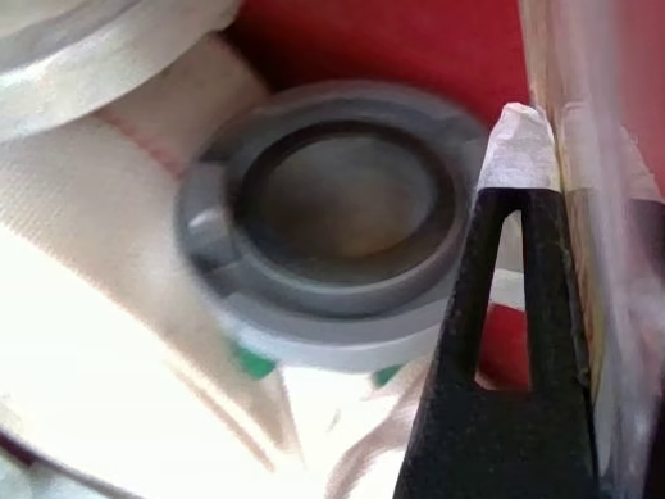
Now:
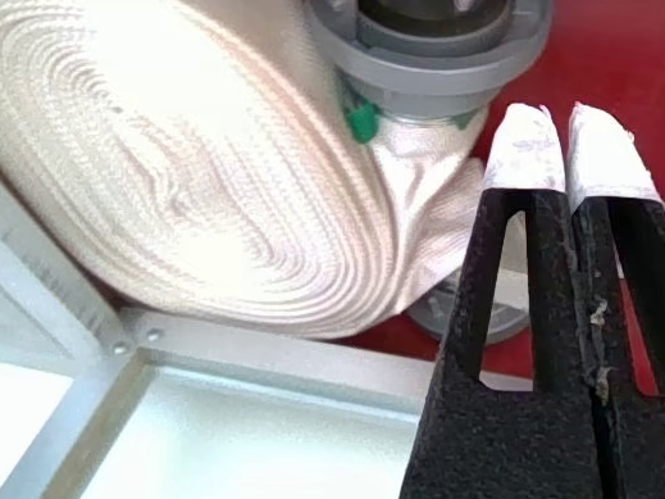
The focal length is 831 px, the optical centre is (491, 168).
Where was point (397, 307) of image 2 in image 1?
out of view
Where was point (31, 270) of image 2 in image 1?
out of view
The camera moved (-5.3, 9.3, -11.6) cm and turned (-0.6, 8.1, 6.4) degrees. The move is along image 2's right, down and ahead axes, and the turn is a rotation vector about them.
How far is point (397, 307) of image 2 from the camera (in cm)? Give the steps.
Same point in image 1: out of view, so can't triangulate
Depth by eye ~ 48.7 cm
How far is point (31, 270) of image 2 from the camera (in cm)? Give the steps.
Same point in image 1: out of view, so can't triangulate
Depth by eye ~ 43.9 cm
